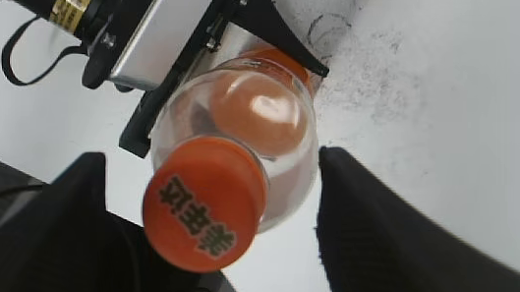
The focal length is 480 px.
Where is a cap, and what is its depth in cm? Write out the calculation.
Pixel: (205, 197)
Opposite edges: (174, 265), (235, 142)
Apparent size = √((235 − 174)² + (265 − 142)²) = 137 px
Real size ≈ 3.1 cm
Depth = focal length × real size ÷ apparent size = 480 × 3.1 ÷ 137 = 10.9 cm
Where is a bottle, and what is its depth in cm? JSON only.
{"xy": [236, 141], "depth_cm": 12.1}
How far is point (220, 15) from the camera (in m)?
0.276
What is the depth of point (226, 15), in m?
0.276
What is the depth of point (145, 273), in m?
0.558
